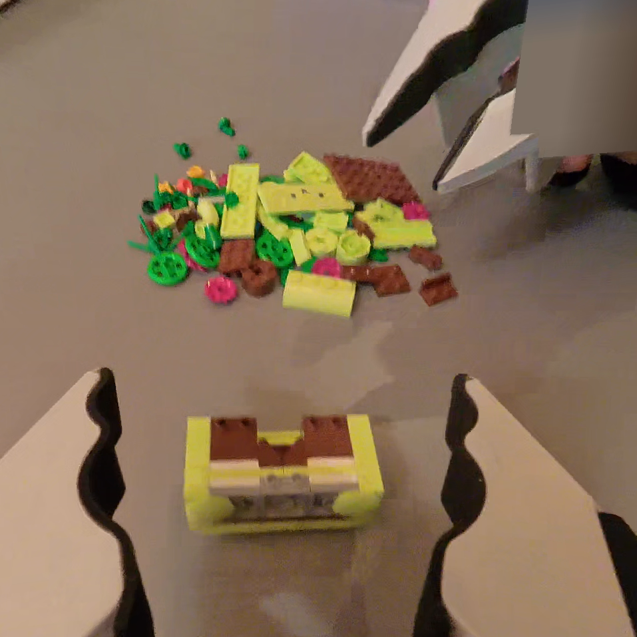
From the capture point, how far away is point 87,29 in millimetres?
389

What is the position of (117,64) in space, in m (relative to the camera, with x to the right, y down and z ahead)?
(-0.127, -0.150, 0.366)

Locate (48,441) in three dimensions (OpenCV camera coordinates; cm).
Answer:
(-5.2, 2.4, 9.8)

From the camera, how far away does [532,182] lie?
0.228 meters

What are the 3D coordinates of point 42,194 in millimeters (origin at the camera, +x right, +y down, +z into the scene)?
(-142, -59, 285)

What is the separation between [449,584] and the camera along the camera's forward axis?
70 mm

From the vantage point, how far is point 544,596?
69mm

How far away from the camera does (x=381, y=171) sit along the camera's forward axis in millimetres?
310

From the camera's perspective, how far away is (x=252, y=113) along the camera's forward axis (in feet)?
1.149

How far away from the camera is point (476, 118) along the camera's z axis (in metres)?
0.189

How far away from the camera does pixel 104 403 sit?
11.8cm

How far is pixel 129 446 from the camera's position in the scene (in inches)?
7.90
